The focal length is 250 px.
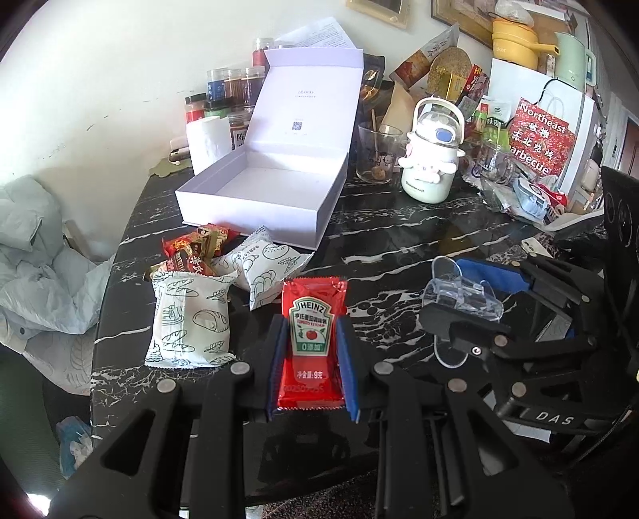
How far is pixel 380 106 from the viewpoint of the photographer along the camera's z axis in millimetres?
502

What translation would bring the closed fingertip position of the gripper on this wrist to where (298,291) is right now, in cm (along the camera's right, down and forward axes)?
(-0.7, -1.5, 0.6)

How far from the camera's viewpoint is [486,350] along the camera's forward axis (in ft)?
0.285

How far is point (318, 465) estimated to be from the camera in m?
0.139

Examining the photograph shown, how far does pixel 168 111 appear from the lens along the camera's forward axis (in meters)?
0.518

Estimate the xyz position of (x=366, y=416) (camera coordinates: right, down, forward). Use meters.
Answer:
(0.018, 0.051, 0.065)

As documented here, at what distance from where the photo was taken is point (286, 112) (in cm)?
45.1

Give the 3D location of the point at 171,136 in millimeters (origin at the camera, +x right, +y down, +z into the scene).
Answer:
(-410, -349, 571)

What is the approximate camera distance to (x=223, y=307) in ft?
0.687

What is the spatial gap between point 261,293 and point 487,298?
0.186 metres

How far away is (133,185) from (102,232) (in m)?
0.240

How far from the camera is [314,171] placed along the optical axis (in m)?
0.476

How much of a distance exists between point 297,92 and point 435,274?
48.4 cm

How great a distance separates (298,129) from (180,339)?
1.410 feet

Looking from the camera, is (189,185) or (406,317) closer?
(406,317)

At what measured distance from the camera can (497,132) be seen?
543 millimetres

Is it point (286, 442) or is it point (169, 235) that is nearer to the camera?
point (286, 442)

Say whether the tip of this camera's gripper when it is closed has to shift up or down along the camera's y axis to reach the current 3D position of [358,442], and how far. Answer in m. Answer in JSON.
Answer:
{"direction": "down", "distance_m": 0.116}

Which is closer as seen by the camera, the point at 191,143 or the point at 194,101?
the point at 191,143

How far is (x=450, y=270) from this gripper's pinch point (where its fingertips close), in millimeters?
99

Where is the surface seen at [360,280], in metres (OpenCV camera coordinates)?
(0.057, 0.029, 0.280)

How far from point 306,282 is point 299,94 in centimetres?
47.4

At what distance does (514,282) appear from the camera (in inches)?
4.82

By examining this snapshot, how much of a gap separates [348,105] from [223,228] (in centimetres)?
34.9

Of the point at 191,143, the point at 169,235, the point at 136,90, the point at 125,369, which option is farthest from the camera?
the point at 136,90

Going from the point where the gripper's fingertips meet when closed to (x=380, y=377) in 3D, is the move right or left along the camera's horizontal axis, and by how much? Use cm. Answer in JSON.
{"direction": "right", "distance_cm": 2.3}

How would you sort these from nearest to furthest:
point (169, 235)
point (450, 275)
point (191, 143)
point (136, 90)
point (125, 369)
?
point (450, 275) → point (125, 369) → point (169, 235) → point (191, 143) → point (136, 90)
